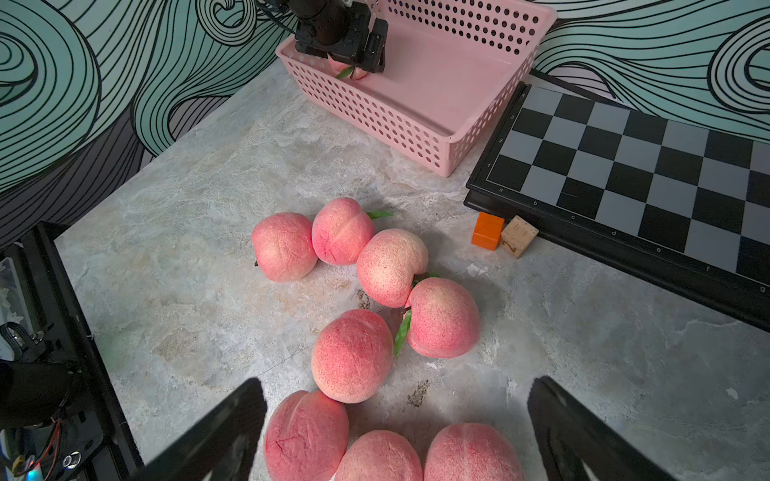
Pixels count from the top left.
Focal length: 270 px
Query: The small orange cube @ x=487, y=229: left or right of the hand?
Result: Right
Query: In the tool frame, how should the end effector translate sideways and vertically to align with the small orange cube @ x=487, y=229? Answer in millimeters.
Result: Right: 107 millimeters and down: 43 millimeters
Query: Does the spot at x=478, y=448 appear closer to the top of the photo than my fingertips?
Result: No
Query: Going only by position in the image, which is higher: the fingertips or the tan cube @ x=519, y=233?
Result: The tan cube @ x=519, y=233
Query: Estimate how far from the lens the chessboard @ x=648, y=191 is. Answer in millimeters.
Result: Approx. 289 millimeters
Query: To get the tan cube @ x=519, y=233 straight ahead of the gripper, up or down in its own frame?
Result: Down
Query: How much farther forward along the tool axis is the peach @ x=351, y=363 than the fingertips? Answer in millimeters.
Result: Approx. 99 millimeters
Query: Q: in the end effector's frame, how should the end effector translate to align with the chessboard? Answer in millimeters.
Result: Right: 272 millimeters and up: 1 millimeter
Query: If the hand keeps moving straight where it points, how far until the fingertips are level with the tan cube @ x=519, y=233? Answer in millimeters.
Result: Approx. 212 millimeters
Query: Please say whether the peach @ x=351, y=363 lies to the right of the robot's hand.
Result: No
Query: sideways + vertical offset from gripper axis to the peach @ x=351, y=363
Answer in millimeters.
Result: Left: 36 millimeters and down: 104 millimeters
